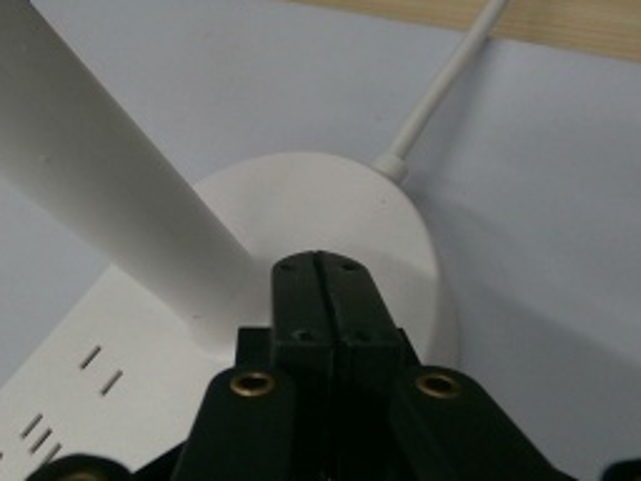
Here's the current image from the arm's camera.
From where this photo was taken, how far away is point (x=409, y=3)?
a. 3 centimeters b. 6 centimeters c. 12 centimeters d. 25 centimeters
d
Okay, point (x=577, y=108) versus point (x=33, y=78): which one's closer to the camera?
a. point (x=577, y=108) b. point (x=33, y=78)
b
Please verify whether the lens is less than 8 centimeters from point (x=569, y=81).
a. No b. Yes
a
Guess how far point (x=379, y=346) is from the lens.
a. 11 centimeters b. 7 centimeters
b
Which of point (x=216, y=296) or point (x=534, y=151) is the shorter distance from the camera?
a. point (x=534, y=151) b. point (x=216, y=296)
b
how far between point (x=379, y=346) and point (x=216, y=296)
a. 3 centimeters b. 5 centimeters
b
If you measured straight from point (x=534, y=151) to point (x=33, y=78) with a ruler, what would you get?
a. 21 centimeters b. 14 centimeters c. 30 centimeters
b
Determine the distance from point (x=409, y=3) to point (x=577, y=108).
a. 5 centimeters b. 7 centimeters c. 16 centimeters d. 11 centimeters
d
